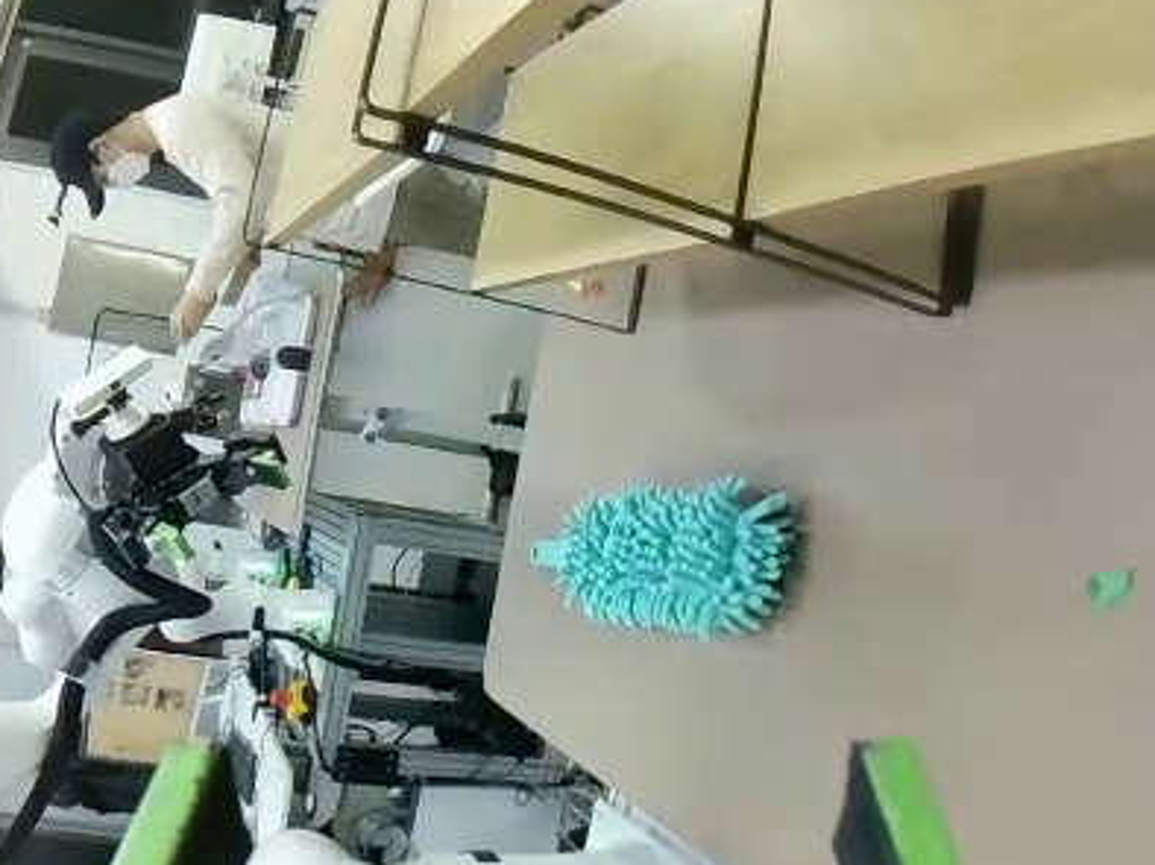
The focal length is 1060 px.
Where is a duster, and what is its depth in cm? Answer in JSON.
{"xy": [669, 552], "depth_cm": 74.9}
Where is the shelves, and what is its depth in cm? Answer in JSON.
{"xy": [977, 39], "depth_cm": 36.3}
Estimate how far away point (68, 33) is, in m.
3.79
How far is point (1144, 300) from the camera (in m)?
0.45
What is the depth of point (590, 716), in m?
0.92
